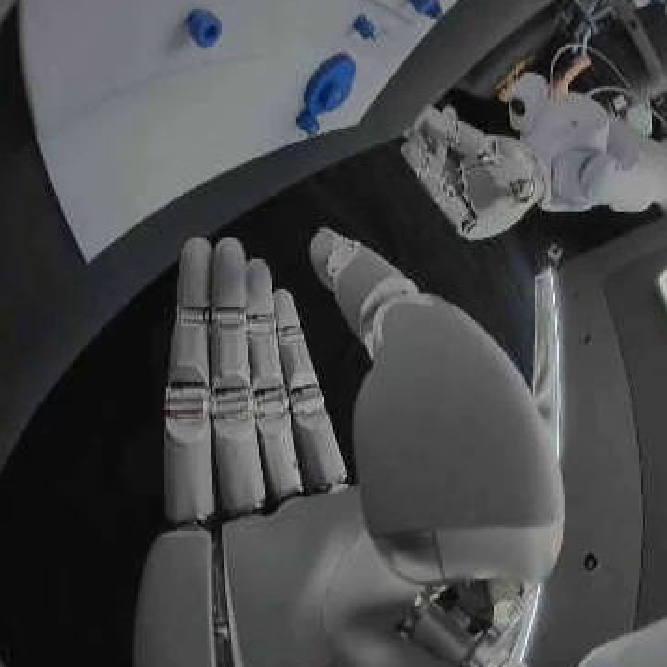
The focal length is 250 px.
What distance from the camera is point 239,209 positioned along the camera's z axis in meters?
0.33

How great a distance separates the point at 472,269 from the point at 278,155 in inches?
55.05

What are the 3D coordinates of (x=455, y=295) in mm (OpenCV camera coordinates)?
(620, -160, 1186)

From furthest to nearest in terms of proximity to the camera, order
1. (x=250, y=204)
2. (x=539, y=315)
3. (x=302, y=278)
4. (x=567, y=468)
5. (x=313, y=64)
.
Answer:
(x=539, y=315)
(x=567, y=468)
(x=302, y=278)
(x=250, y=204)
(x=313, y=64)

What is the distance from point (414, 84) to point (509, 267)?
195.5cm

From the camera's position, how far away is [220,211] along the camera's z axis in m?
0.29

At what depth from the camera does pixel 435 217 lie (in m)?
1.22

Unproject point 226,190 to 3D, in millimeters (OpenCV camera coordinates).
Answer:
(-129, -136, 269)

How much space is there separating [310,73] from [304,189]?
2.189 feet

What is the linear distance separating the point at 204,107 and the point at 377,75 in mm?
240

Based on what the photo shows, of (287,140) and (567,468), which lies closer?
(287,140)

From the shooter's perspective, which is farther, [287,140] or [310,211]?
[310,211]

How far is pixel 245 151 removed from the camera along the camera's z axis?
0.22 meters

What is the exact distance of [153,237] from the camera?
217 millimetres

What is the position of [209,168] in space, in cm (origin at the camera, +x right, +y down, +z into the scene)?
(-11.3, -11.9, 19.6)

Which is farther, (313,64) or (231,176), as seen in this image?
(231,176)

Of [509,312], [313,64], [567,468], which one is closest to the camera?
[313,64]

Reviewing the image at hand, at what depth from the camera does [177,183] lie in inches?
6.94

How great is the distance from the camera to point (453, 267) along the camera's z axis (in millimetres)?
1229

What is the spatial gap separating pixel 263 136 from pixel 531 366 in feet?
7.89

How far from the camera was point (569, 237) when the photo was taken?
1.96 meters

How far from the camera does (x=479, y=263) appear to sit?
4.706 feet

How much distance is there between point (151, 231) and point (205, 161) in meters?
0.08
